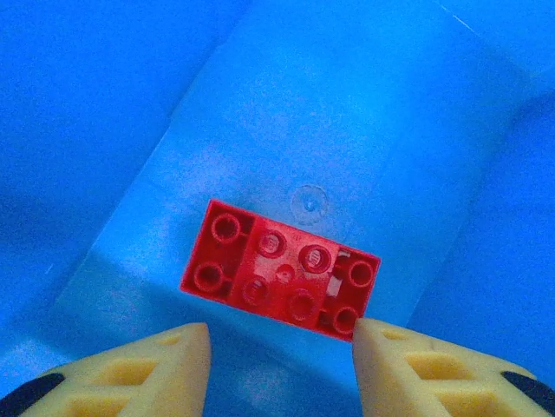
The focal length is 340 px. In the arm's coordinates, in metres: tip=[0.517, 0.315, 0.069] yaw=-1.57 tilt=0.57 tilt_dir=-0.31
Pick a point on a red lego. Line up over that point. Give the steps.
Red lego: at (258, 265)
Where the gripper would land: (271, 321)
Offset right in the image: about -0.003 m
Offset up in the image: about 0.019 m
Image right, in the arm's axes = (cos(yaw), sin(yaw)) = (cos(-1.57), sin(-1.57)) = (0.001, -1.000)
Image up, in the arm's axes = (-sin(yaw), cos(yaw)) = (1.000, 0.001)
Move = offset right * image right + offset up * image up = -0.003 * (0.001, -1.000) + 0.019 * (1.000, 0.001) = (0.019, 0.003) m
New position = tip + move = (0.517, 0.315) + (0.019, 0.003) = (0.536, 0.318) m
Length of the move = sqrt(0.019^2 + 0.003^2) = 0.019 m
Lined up to begin with (within 0.02 m)? 0.019 < 0.02, so yes
